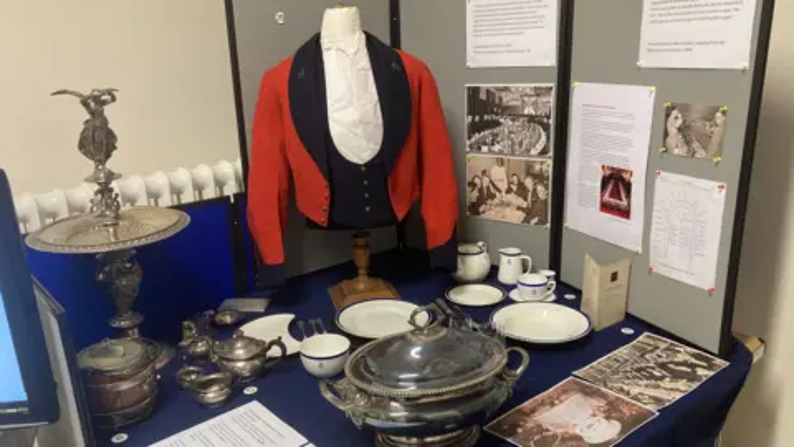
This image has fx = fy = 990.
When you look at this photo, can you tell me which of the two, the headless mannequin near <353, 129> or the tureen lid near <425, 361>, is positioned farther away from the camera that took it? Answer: The headless mannequin
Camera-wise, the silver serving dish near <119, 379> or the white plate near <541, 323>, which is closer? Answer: The silver serving dish
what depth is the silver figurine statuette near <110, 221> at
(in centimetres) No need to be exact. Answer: 221 centimetres
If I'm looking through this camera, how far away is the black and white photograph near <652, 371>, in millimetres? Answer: 2179 millimetres
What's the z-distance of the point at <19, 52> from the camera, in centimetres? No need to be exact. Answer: 259 centimetres
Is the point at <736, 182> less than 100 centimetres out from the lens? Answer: Nope
